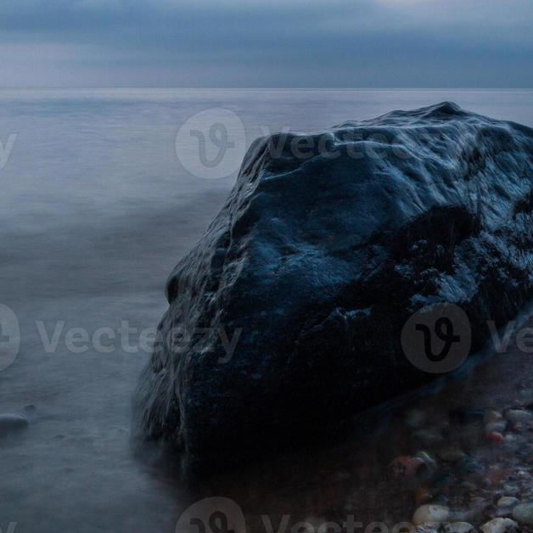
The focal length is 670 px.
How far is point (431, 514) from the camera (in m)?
2.393
